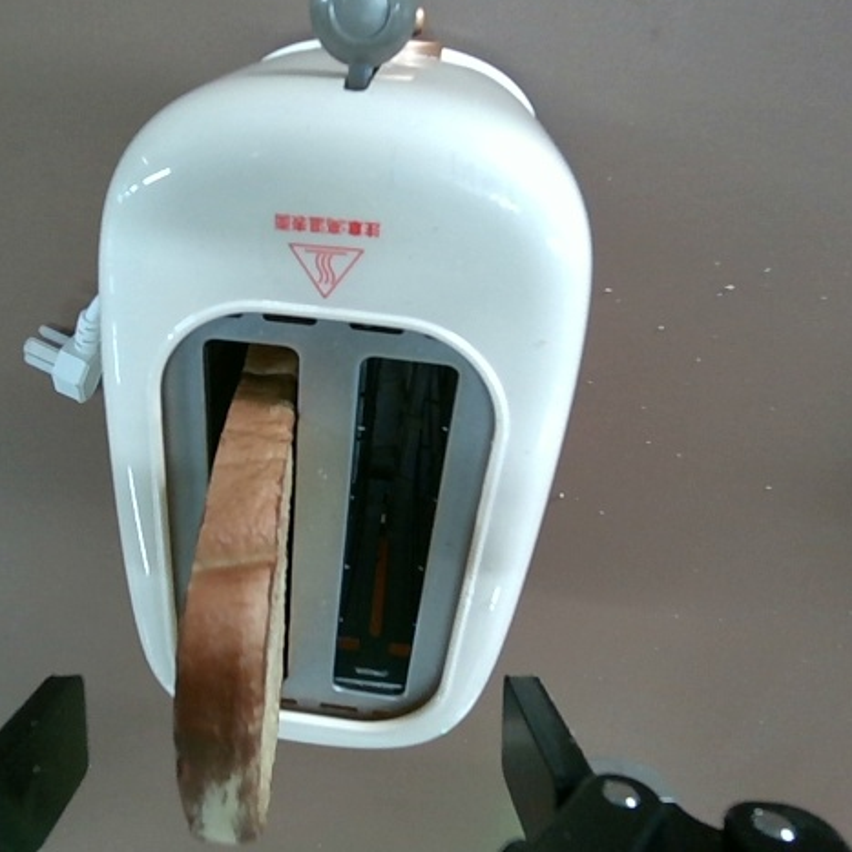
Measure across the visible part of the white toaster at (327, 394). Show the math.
Actual size ≈ 12.3 cm
Edge pixels: (106, 394), (571, 394)
Size in pixels = 571 - 106 = 465 px
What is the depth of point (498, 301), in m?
0.165
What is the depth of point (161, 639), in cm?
23.6
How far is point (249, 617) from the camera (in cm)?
14.8
